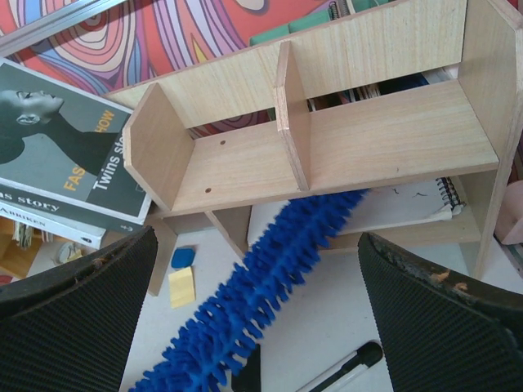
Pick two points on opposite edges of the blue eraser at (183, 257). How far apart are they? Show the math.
Physical size ≈ 4.6 cm
Edge pixels: (172, 257), (194, 257)
Size in pixels = 194 - 172 = 22 px
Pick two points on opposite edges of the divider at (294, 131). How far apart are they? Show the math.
Physical size ≈ 17.0 cm
Edge pixels: (285, 41), (300, 189)
Size in pixels = √((300 - 285)² + (189 - 41)²) = 149 px
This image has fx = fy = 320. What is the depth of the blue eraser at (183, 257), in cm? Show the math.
Distance = focal length · physical size / size in pixels = 320 · 4.6 / 22 = 66.9 cm
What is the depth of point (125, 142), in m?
0.37
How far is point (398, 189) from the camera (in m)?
0.45
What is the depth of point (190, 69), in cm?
41.4
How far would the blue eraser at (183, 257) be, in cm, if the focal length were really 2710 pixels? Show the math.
Distance = focal length · physical size / size in pixels = 2710 · 4.6 / 22 = 566.6 cm
